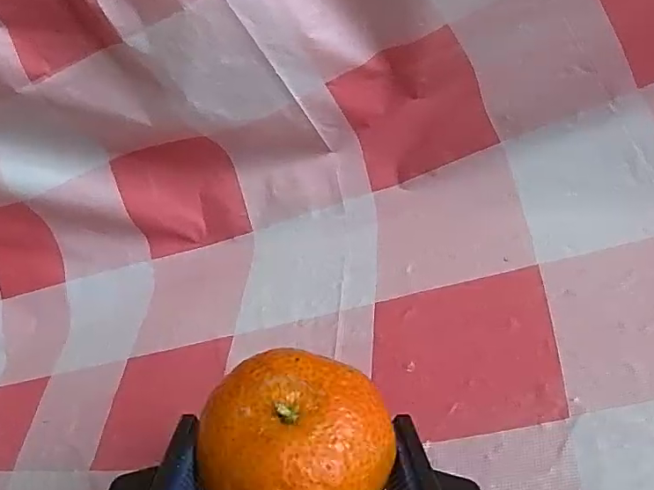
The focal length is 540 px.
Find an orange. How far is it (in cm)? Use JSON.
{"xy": [294, 450], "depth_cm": 9.4}
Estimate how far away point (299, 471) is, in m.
0.092
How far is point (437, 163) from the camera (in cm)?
20.4
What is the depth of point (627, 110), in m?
0.158
